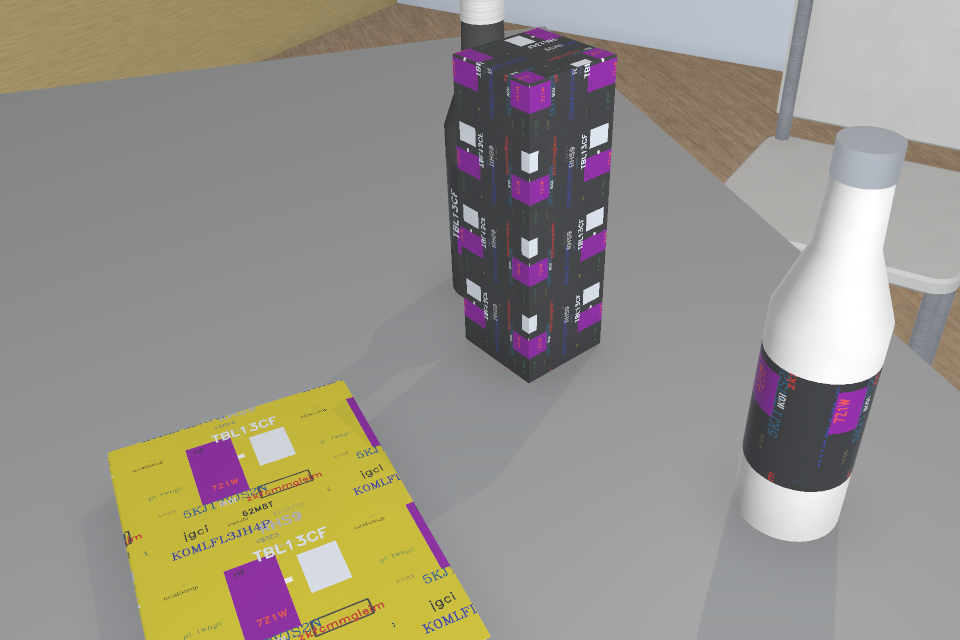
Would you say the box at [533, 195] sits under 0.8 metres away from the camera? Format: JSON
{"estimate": true}
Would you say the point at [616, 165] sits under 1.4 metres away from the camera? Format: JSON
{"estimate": true}
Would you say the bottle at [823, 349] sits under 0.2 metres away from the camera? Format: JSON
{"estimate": false}
